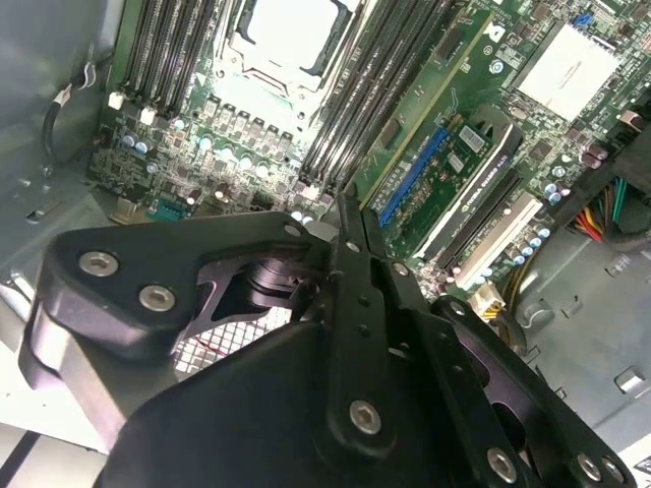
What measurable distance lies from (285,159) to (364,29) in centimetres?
9.5

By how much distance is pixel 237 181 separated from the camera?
11.36 inches

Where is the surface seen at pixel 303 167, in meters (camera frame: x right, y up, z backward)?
(-0.014, 0.051, -0.280)

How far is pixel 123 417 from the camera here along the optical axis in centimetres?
6.2

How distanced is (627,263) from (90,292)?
0.285 m

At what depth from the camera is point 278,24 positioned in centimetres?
23.0

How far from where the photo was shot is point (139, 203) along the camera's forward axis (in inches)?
11.25

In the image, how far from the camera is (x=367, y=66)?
245 millimetres

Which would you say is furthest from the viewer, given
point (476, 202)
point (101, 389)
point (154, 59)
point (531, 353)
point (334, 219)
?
point (531, 353)

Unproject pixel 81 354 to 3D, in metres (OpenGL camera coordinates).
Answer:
(-0.041, -0.019, -0.068)

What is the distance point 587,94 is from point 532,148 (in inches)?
1.74

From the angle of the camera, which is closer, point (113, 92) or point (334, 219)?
point (334, 219)

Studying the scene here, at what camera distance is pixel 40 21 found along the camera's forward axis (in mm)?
177

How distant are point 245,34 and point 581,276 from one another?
0.265m

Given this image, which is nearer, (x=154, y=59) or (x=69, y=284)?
(x=69, y=284)

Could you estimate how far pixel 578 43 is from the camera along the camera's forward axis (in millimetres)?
227

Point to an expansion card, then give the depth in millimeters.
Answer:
[463, 173], 215 millimeters

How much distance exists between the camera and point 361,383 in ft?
0.230
